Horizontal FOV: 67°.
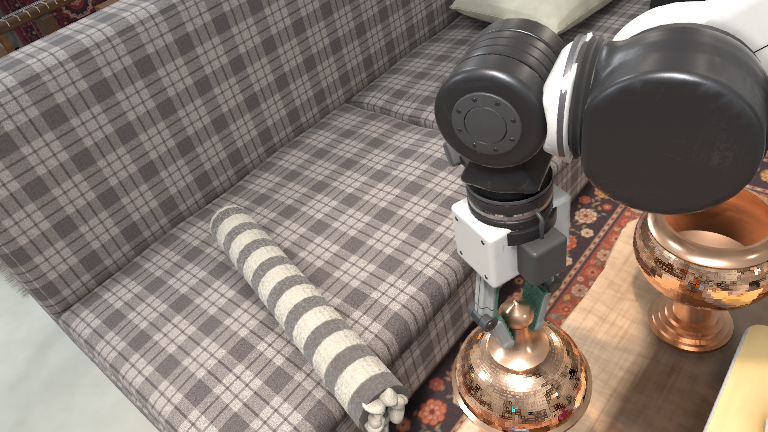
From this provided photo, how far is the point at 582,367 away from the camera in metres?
0.561

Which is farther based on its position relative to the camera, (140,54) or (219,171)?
(219,171)

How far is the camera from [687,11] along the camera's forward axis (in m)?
0.319

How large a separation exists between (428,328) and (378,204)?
12.10 inches

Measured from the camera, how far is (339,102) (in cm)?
170.7

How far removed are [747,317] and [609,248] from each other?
711 millimetres

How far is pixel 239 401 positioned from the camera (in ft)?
3.255

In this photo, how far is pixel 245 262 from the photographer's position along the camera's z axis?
1.123m

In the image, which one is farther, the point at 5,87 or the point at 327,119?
the point at 327,119

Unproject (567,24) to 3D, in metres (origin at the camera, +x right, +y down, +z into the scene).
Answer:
(0.521, -0.544, 1.640)

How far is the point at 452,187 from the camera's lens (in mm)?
1301

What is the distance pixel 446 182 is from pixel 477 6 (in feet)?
2.554

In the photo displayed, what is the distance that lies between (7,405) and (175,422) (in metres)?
0.903

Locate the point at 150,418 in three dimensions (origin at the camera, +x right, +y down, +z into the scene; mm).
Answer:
(-449, 389, 1109)

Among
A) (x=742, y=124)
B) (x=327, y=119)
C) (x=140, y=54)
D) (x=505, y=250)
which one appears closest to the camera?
(x=742, y=124)

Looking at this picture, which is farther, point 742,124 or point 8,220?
point 8,220

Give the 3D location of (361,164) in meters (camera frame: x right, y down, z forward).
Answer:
(-0.056, -0.127, 1.427)

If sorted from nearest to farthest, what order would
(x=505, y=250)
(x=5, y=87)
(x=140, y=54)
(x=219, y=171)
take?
(x=505, y=250), (x=5, y=87), (x=140, y=54), (x=219, y=171)

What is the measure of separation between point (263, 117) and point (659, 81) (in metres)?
1.326

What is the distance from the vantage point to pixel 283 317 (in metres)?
1.010

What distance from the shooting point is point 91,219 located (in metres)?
1.252

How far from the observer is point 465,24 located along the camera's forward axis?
191.5 centimetres

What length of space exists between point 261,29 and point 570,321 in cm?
100.0
